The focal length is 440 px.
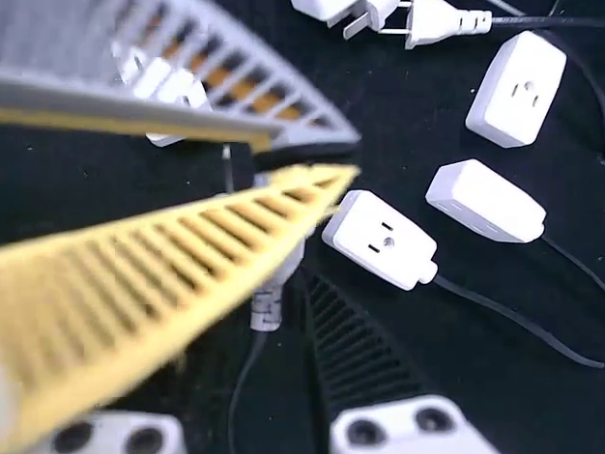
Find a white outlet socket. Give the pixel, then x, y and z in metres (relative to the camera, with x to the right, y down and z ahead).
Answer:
(384, 237), at (0.037, 0.005, 0.201)

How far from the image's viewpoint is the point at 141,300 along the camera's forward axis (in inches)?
2.14

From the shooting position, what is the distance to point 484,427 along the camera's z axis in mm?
244

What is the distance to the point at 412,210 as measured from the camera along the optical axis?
224mm

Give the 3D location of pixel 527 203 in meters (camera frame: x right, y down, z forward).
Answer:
(0.103, -0.011, 0.204)

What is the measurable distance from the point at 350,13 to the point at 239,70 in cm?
16.7

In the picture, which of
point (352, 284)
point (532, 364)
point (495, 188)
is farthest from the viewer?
point (532, 364)

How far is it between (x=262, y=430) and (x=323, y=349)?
0.151 metres

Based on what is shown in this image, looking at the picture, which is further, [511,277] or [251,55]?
[511,277]

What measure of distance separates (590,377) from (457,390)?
82mm

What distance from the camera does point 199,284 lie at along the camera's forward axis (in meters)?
0.058

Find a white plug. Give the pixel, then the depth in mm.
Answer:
[269, 291], 120 mm

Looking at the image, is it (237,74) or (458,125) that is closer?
(237,74)

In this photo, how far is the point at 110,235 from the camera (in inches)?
2.11

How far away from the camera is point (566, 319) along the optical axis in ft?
0.809

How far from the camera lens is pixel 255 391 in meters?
0.217

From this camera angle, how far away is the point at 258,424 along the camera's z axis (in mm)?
218

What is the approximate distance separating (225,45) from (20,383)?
4.8 centimetres

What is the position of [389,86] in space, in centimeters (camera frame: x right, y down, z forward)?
(4.3, -6.9, 21.7)
